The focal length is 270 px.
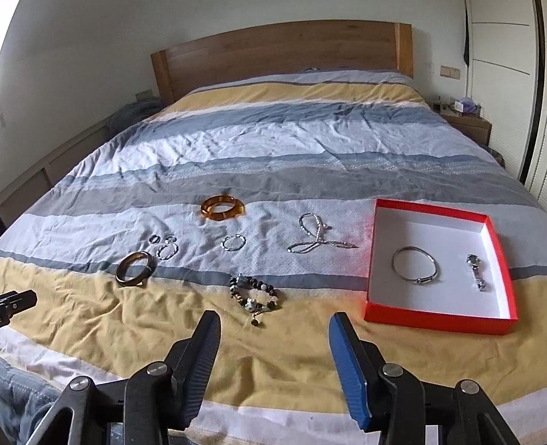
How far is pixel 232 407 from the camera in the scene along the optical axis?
23.1cm

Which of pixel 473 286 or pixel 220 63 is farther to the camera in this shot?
pixel 220 63

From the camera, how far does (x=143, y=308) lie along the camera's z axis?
344mm

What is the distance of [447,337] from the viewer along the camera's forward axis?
251mm

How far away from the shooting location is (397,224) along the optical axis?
41.5cm

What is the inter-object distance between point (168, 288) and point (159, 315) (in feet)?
0.170

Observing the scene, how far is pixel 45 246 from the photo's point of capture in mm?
524

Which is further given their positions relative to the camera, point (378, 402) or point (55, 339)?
point (55, 339)

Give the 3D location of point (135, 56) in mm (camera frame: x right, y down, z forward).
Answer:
(-1102, -1373, 1686)

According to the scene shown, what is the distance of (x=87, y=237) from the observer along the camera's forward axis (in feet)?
1.724

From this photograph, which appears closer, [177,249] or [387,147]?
[177,249]

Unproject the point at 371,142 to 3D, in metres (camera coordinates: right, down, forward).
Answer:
(0.288, -0.241, 0.746)

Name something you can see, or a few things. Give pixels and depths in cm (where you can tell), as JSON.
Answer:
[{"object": "silver bangle", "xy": [416, 265]}, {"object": "wooden headboard", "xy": [281, 53], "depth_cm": 159.6}, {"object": "bedside table", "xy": [465, 118], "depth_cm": 133.8}, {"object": "silver chain", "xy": [318, 235]}, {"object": "beaded bracelet", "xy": [254, 294]}, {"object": "red box", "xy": [440, 322], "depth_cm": 25.1}]

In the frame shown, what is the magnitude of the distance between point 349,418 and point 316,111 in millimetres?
1118

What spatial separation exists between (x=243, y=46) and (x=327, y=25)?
593mm

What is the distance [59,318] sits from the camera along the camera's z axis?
33.9cm

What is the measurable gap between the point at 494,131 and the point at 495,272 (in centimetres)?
164.0

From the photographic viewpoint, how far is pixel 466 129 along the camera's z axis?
4.440 ft
